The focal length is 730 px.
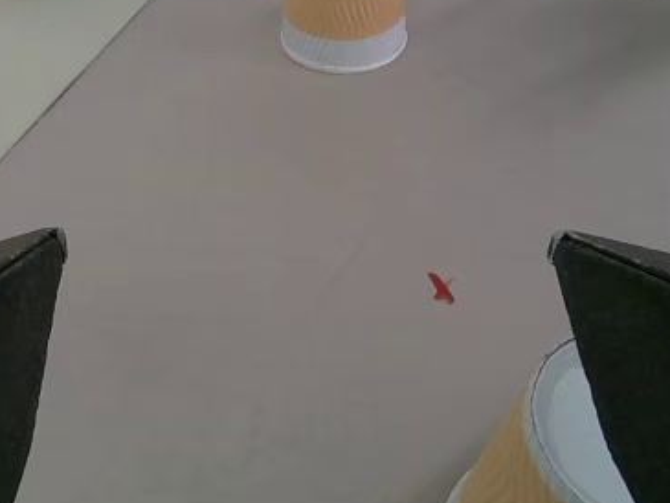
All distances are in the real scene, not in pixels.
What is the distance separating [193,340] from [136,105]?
0.516 feet

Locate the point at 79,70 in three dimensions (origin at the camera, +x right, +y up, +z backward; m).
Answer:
(-0.145, 0.104, -0.398)

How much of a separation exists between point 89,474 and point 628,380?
0.662 ft

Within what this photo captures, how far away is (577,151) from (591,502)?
0.23 meters

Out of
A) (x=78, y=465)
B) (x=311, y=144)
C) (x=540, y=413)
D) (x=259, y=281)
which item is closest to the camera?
(x=540, y=413)

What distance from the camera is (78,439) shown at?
25.1 centimetres

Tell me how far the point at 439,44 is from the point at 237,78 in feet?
0.38

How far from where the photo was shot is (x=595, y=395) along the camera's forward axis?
0.10 metres

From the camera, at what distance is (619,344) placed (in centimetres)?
9.1

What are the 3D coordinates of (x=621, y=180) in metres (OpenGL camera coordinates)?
(0.126, 0.032, -0.339)

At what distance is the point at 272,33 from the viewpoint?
421 mm

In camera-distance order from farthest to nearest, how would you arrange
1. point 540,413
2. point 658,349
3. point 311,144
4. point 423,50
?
point 423,50, point 311,144, point 540,413, point 658,349

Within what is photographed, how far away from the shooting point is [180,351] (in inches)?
10.84

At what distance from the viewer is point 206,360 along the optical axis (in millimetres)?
273

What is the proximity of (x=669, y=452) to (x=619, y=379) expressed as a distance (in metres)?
0.01

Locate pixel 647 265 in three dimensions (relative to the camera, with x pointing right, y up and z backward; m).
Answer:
(0.035, -0.001, -0.086)

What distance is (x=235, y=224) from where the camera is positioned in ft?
1.05

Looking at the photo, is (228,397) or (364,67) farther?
(364,67)

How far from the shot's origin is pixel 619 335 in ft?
0.30

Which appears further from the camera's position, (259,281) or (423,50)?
(423,50)

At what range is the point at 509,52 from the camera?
40.8 centimetres

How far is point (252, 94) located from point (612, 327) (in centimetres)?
31.4
